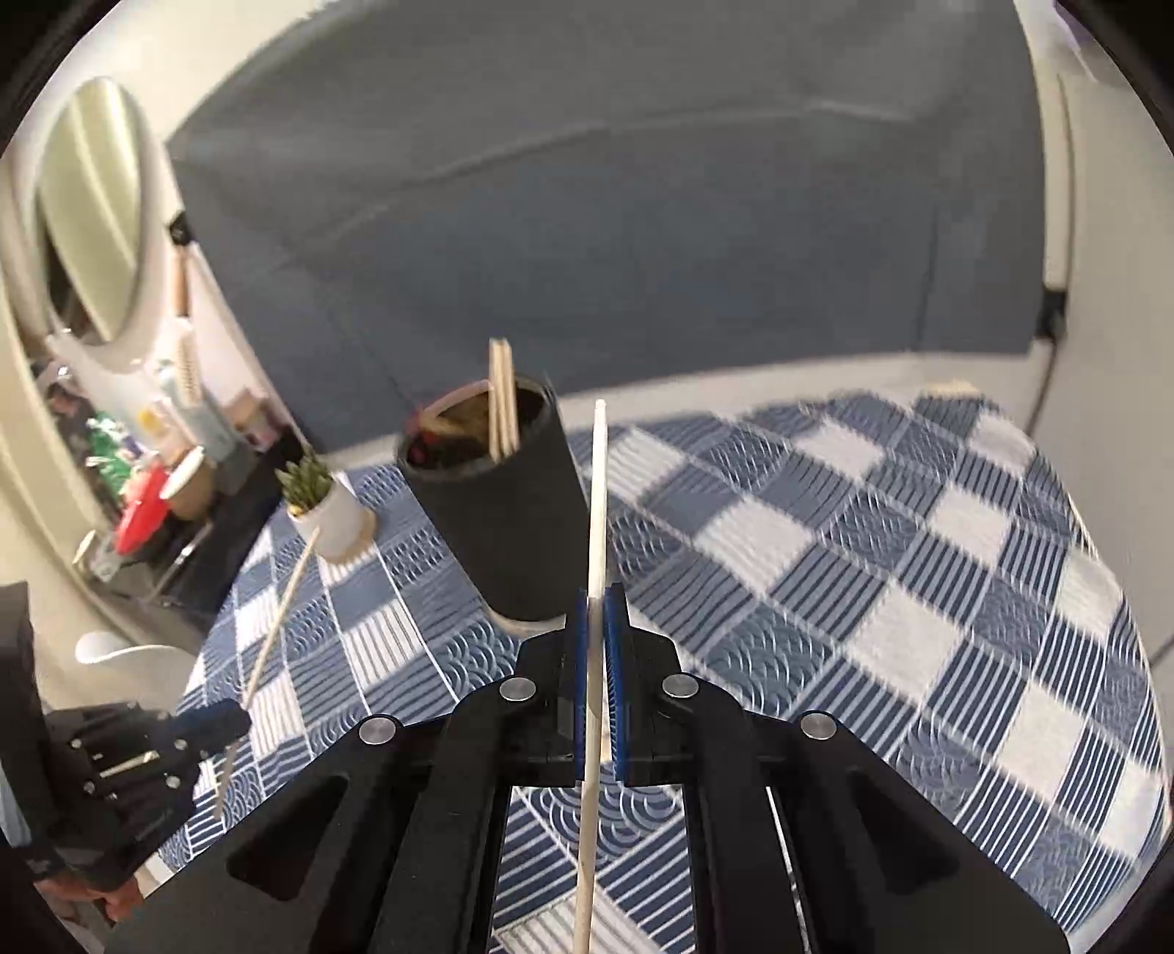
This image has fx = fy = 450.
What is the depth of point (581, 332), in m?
0.50
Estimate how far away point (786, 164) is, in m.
0.34
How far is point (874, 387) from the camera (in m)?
0.43
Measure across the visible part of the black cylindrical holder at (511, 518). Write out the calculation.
Actual size ~ 9.4 cm
Opposite edges: (449, 546), (577, 475)
Size in the image = sqrt((577 - 449)**2 + (546 - 475)**2) = 146 px
